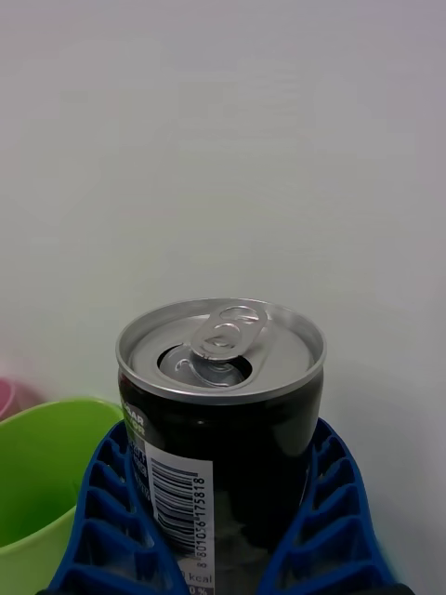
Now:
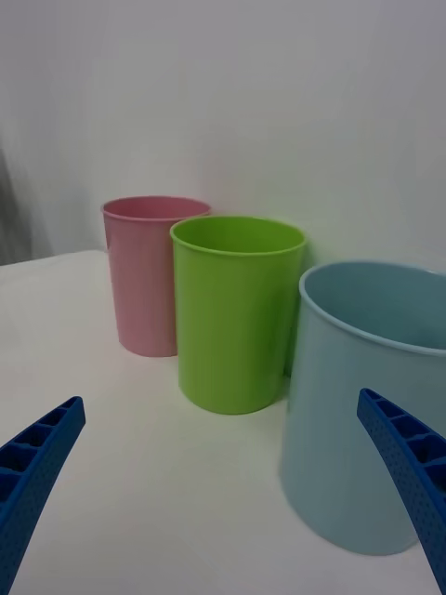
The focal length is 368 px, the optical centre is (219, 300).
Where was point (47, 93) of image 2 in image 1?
out of view
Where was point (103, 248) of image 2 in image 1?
out of view
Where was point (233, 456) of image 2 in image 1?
out of view
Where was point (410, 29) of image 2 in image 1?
[136, 180]
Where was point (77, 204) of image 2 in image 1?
out of view
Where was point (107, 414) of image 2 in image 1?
out of view
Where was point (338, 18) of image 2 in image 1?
[53, 169]
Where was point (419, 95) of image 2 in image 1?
[180, 256]
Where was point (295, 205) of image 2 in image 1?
[102, 385]
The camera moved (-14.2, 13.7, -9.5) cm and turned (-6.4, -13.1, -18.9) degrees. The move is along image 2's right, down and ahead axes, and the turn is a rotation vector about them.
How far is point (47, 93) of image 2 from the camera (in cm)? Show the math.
Match in image 1: out of view, so can't triangulate
Depth by eye ≈ 98.9 cm
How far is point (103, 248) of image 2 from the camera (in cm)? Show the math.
Match in image 1: out of view, so can't triangulate
Depth by eye ≈ 98.0 cm
